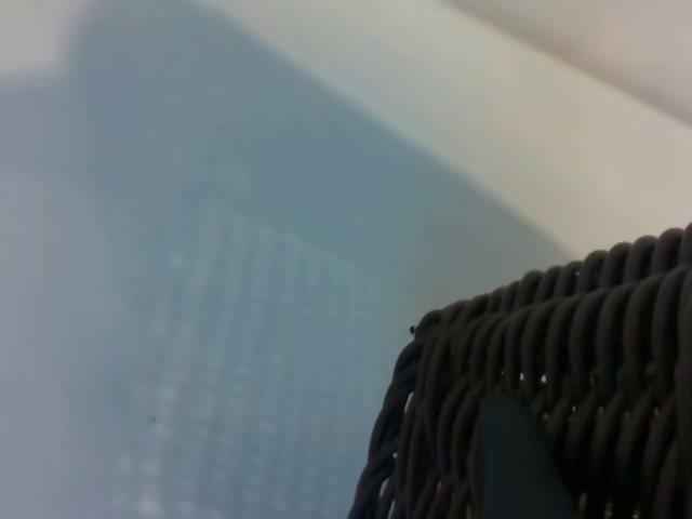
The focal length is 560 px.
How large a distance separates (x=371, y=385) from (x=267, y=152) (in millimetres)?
133

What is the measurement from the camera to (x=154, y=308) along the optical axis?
0.842 ft

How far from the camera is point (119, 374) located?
24.4 centimetres

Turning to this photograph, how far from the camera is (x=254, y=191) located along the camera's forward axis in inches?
11.46

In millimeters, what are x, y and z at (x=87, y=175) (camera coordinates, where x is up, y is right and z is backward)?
(32, -124, -262)

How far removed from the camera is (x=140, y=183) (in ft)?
0.889

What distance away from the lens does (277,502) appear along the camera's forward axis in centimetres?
25.6

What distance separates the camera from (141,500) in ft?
0.788

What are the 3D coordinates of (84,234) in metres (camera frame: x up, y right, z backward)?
(0.005, -0.119, -0.251)

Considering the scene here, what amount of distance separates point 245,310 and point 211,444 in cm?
6.3

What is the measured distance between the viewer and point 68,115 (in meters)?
0.268

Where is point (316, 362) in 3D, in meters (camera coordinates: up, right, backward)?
(-0.058, -0.018, -0.276)

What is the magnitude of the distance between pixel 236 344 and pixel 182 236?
0.059 meters

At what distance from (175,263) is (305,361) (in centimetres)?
7.9

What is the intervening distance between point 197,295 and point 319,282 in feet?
0.199

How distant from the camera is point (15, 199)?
24.3 centimetres

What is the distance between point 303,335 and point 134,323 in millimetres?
79

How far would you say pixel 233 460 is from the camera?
0.258m
